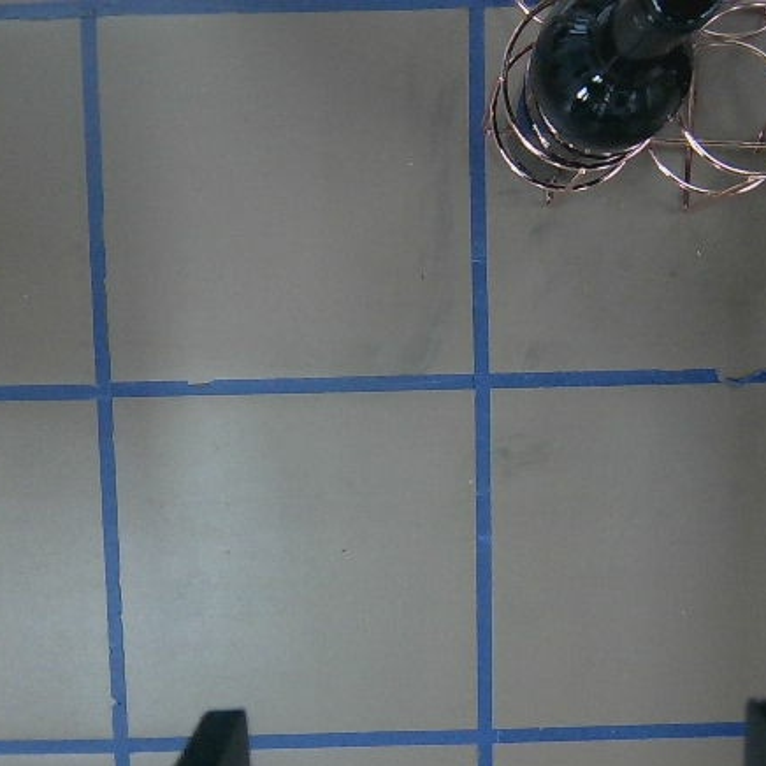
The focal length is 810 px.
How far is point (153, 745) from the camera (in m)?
0.546
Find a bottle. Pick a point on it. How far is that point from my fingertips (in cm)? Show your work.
Where the fingertips would meet: pixel (492, 721), depth ≈ 16.0 cm
Bottle: pixel (608, 78), depth ≈ 33.6 cm
Ahead = object depth - fingertip depth = 33.6 - 16.0 = 17.6 cm
Right of the fingertips ≈ 6.0 cm
Down from the fingertips ≈ -20.0 cm
Distance = √(ahead² + right² + down²) = √(17.6² + 6.0² + (-20.0)²) = 27.3 cm
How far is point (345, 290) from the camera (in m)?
0.521
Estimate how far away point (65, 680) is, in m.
0.542
